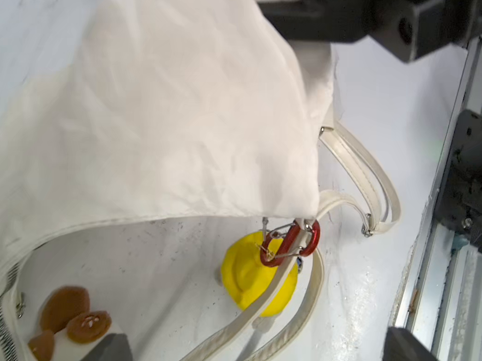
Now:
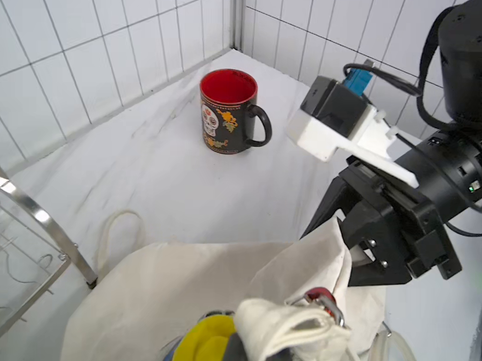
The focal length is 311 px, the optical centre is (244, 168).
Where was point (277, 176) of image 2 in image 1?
hidden
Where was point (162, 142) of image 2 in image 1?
[65, 11]
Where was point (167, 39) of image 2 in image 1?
out of view
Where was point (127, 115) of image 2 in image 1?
out of view
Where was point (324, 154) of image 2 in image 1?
moved
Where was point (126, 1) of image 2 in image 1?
out of view
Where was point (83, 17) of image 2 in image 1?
out of view
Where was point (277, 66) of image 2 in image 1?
out of view
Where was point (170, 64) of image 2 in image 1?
out of view
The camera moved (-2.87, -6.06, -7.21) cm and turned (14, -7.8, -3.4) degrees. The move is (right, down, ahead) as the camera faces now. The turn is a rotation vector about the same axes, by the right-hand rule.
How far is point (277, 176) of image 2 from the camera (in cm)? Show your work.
Same point in image 1: hidden, so can't triangulate
Estimated depth: about 55.5 cm
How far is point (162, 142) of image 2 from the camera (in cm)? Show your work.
Same point in image 1: (65, 11)
Lens distortion: small, but non-square pixels can throw off triangulation
Estimated depth: about 58.7 cm
